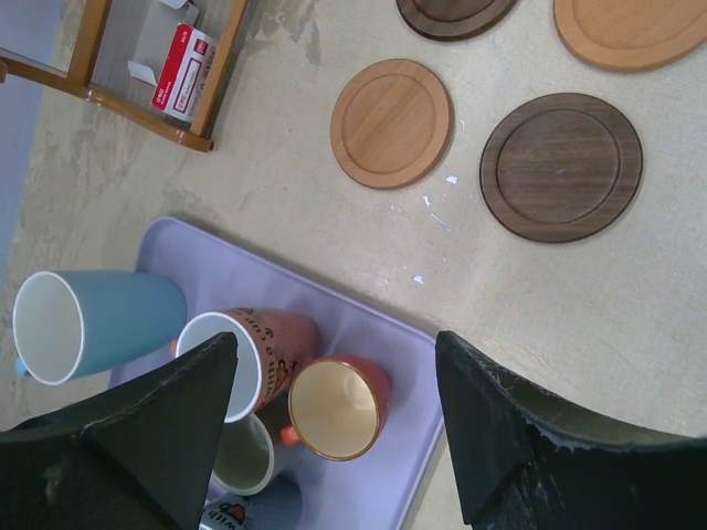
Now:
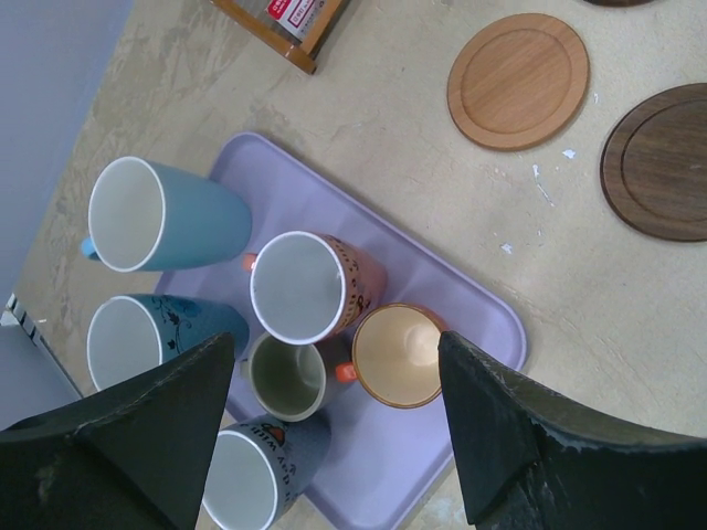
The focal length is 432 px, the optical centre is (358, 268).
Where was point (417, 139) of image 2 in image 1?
[316, 193]
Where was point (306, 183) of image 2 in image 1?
[226, 254]
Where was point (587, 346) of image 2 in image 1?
[511, 357]
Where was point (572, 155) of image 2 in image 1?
[455, 180]
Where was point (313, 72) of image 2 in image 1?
[210, 148]
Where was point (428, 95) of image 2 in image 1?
[316, 150]
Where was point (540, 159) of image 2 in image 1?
[428, 189]
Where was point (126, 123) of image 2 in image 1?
[53, 228]
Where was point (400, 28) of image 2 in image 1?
[279, 93]
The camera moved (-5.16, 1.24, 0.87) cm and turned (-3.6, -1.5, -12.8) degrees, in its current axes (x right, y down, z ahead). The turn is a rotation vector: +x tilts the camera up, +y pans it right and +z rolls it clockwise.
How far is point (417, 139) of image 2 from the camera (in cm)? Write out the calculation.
Same point in image 1: (316, 193)
Lens distortion: small
Corrected for the turn = (316, 193) rotated by (3.6, 1.5, 12.8) degrees = (348, 159)
Shift in x = 348 - 417 = -69 px
Pixels from centre = 348 - 358 = -10 px
Depth = (focal length * move right - pixels from centre * move ahead) / shift = (432 * (-5.16) - (-10) * 0.87) / (-69) = (-2229.12 - (-8.7)) / (-69) = -2220.42 / (-69) = 32.2 cm
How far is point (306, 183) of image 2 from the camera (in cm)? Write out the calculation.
Same point in image 1: (226, 254)
Lens distortion: small
Corrected for the turn = (226, 254) rotated by (3.6, 1.5, 12.8) degrees = (247, 199)
Shift in x = 247 - 306 = -59 px
Pixels from centre = 247 - 358 = -111 px
Depth = (focal length * move right - pixels from centre * move ahead) / shift = (432 * (-5.16) - (-111) * 0.87) / (-59) = (-2229.12 - (-96.57)) / (-59) = -2132.55 / (-59) = 36.1 cm
